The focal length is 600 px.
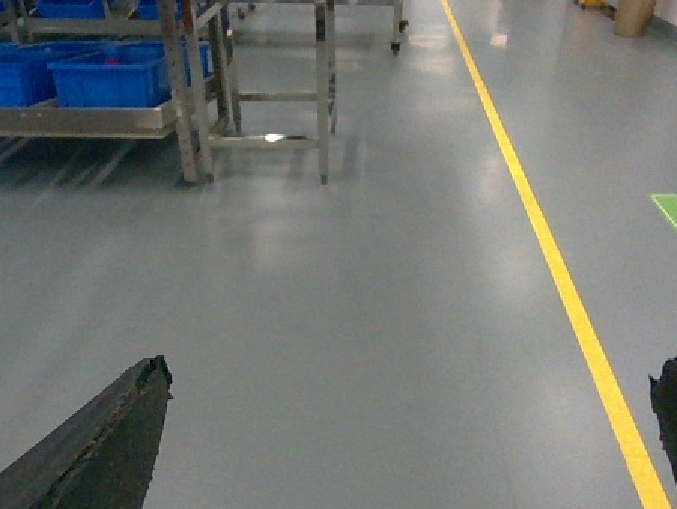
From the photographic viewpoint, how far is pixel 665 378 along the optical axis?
0.324 feet

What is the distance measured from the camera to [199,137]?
2348mm

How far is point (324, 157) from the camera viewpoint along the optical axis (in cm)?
236.8

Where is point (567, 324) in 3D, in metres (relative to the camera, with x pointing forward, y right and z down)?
(1.660, 0.635, 0.194)

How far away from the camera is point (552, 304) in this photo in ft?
5.690

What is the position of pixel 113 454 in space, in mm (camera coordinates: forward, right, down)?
(80, -29, 26)

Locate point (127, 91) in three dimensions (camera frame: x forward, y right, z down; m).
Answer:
(2.123, -0.742, -0.575)

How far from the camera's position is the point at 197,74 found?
2.216 metres

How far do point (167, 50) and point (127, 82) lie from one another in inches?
7.09

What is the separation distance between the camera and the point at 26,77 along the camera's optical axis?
7.200 ft

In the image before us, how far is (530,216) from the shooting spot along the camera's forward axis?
2.185 meters

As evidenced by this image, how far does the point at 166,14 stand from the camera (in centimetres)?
204.1

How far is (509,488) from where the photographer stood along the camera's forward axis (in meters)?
1.226
